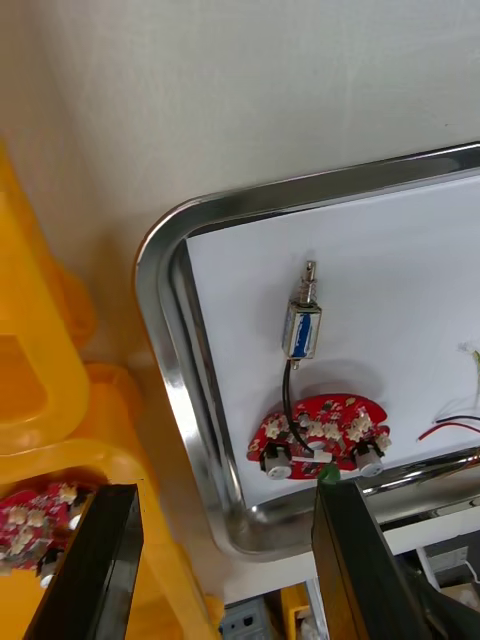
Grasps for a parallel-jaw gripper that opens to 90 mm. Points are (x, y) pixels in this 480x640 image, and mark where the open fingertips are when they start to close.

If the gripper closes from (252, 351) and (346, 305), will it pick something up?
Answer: Yes

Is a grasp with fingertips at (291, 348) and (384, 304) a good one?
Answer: No

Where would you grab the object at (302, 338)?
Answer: [[268, 305], [334, 309]]

